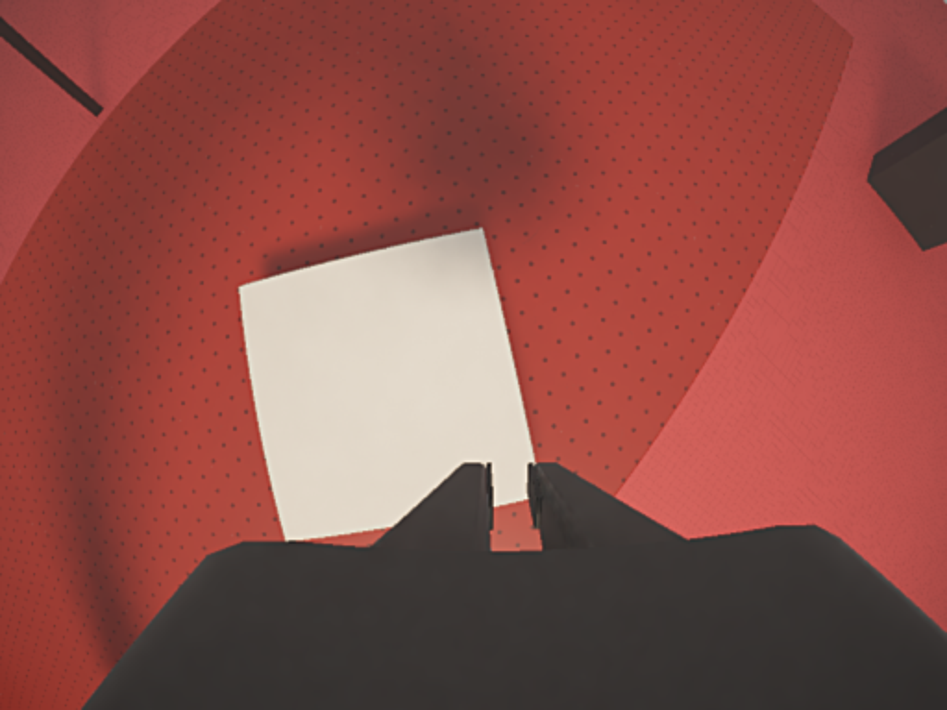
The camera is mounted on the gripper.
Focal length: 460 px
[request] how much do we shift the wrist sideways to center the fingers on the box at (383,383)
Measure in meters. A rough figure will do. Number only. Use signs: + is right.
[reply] -0.06
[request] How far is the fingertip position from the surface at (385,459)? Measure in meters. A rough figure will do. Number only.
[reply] 0.12
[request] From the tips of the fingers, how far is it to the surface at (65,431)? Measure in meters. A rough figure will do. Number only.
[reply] 0.37
